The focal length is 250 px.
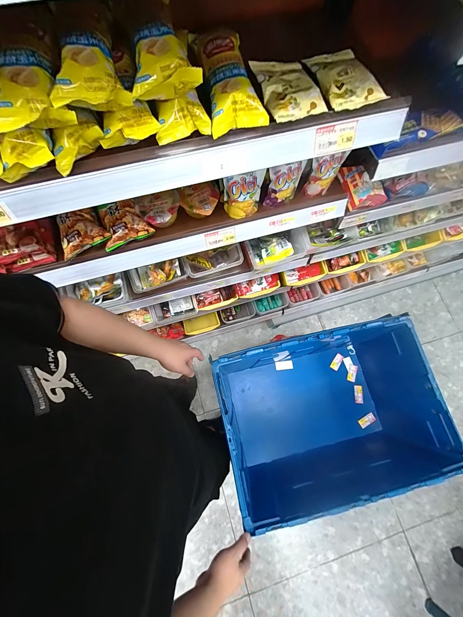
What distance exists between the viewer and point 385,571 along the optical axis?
1154mm

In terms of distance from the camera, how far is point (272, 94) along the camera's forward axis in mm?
384

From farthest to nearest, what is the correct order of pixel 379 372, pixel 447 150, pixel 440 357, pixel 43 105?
pixel 440 357
pixel 379 372
pixel 447 150
pixel 43 105

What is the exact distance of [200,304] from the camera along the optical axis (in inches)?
38.06

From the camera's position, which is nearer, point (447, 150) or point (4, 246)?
point (4, 246)

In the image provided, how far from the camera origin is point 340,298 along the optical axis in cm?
140.9

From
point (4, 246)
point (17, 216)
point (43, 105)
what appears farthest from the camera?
point (4, 246)

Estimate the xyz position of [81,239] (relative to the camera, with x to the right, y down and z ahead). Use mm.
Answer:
(-296, -136, 488)

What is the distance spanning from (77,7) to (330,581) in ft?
6.304

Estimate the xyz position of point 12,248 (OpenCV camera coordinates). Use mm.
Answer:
(-412, -113, 466)

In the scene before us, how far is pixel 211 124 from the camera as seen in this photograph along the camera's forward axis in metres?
0.337

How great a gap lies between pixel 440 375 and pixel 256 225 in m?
1.565

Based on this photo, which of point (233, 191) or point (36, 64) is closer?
point (36, 64)

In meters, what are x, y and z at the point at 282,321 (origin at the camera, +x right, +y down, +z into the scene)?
(0.293, 0.076, 1.431)

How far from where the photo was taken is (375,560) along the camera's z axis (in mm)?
1162

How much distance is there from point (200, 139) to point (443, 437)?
925 millimetres

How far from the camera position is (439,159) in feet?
1.737

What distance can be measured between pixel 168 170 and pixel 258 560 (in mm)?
1585

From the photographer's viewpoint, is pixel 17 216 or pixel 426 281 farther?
pixel 426 281

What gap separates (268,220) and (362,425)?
2.689ft

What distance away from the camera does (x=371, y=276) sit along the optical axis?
1.346 metres

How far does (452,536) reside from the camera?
1.189 metres

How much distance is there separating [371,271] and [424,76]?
89.7 cm
